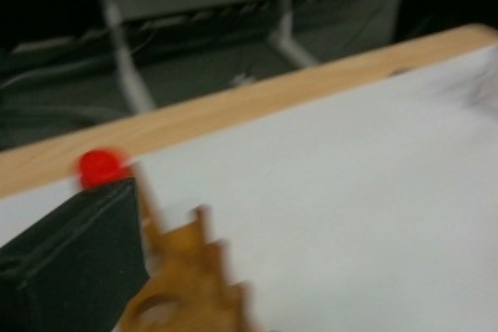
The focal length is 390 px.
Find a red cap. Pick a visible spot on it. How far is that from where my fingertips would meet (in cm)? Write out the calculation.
Where the fingertips would meet: pixel (327, 206), depth ≈ 11.4 cm
Red cap: pixel (103, 167), depth ≈ 16.2 cm
Ahead = object depth - fingertip depth = 16.2 - 11.4 = 4.8 cm
Right of the fingertips ≈ -8.9 cm
Down from the fingertips ≈ -1.3 cm
Total distance = √(ahead² + right² + down²) = √(4.8² + (-8.9)² + (-1.3)²) = 10.2 cm
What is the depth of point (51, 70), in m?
1.69
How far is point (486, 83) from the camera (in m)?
0.43
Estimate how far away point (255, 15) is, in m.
2.22
